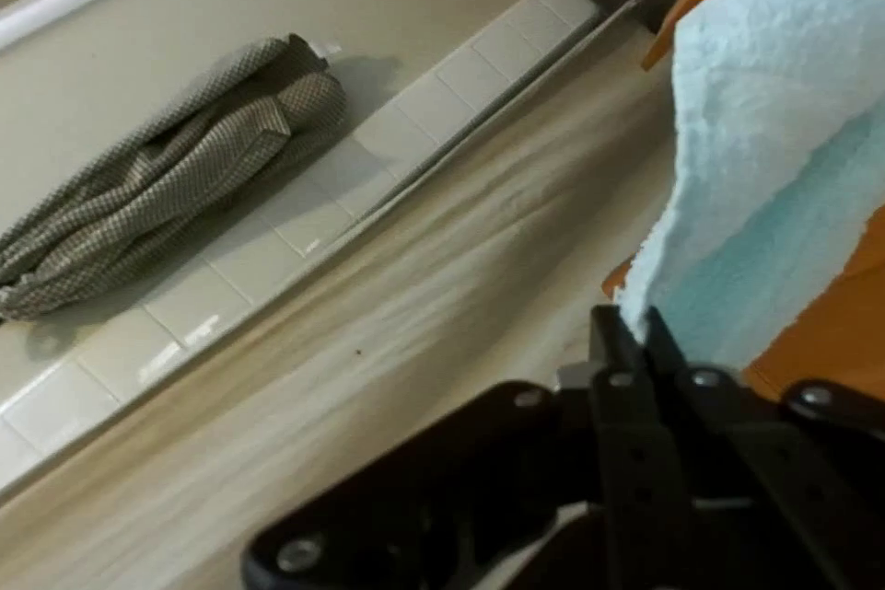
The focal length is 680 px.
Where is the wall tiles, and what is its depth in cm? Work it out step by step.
Position in the image: (193, 303)
Opposite edges: (221, 234), (271, 298)
Size in pixels = √((271 − 221)² + (298 − 234)²) = 81 px
Actual size ≈ 14.1 cm
Depth = focal length × actual size / size in pixels = 680 × 14.1 / 81 = 118.4 cm
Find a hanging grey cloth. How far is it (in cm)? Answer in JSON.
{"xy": [164, 184], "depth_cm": 102.0}
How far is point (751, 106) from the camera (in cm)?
15.4
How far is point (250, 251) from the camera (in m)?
1.138
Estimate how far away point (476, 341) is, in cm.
109.2
